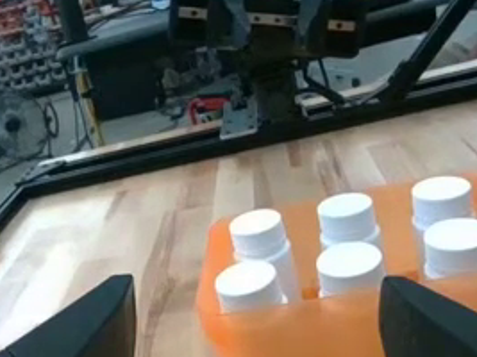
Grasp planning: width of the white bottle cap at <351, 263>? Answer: about 34 millimetres
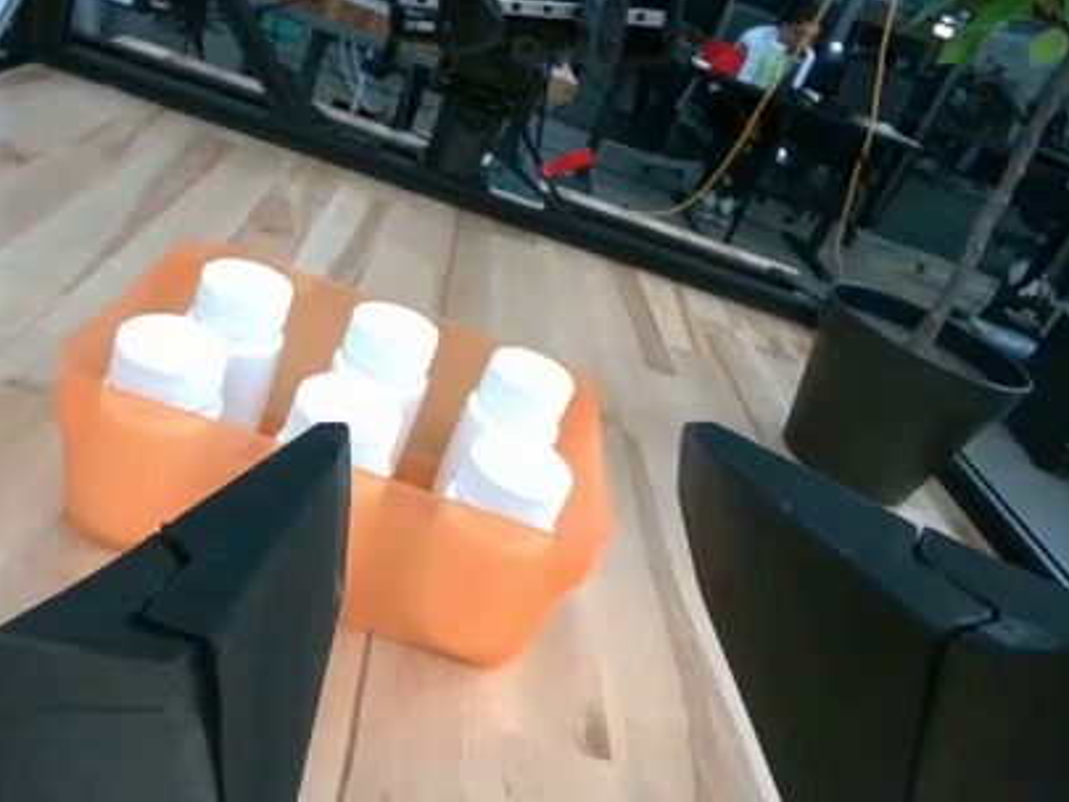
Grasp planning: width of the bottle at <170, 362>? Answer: about 35 millimetres
